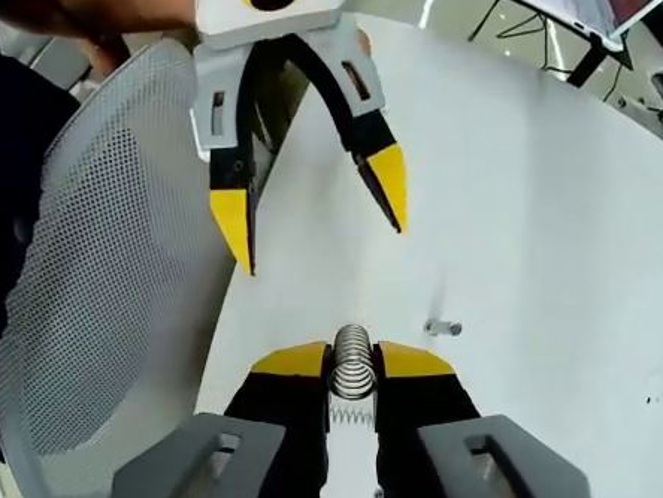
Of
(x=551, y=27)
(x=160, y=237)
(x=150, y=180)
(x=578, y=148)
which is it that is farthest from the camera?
(x=551, y=27)

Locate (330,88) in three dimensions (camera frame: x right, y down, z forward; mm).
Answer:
(-1, -91, 164)

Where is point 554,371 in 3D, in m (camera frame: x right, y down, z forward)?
(0.237, 0.143, 0.262)

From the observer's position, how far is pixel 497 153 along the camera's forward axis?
12.69 inches

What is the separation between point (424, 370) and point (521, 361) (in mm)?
258

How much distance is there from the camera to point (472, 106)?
33.8 centimetres

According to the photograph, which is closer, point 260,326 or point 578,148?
point 260,326

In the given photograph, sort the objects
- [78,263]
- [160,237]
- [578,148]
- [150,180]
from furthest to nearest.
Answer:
[578,148] → [160,237] → [150,180] → [78,263]

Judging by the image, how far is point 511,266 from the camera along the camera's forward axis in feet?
0.954

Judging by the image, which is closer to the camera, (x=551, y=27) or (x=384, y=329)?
(x=384, y=329)

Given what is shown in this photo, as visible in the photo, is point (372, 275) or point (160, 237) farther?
point (372, 275)

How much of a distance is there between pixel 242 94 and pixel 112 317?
0.206 m

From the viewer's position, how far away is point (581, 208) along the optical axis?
307 mm

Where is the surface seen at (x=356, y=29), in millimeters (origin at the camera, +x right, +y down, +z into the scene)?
(14, -128, 153)

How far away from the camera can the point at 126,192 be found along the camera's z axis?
7.97 inches

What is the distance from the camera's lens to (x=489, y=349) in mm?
271

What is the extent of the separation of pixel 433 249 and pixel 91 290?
11.98 inches

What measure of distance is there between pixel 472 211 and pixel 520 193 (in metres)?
0.071

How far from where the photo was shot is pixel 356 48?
153 mm

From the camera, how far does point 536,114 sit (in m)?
0.340

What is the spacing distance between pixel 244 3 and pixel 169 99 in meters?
0.127

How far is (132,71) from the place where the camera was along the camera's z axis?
0.159 meters

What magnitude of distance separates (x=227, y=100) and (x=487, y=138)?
0.306 meters
